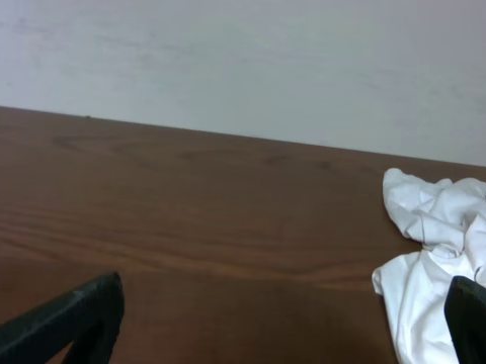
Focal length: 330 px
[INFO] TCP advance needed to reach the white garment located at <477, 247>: 8.6 inches
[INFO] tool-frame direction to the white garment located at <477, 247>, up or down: down
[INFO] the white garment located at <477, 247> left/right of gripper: right
